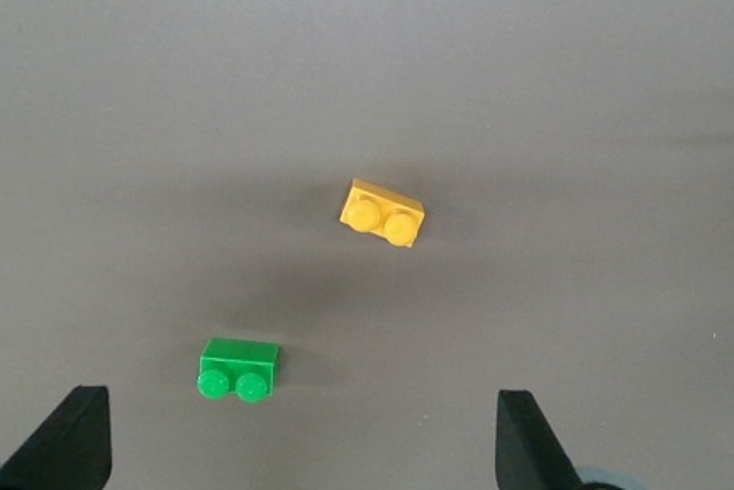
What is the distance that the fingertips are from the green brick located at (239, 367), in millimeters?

about 408mm

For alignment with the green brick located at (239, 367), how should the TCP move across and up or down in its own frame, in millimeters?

left 80mm, down 147mm

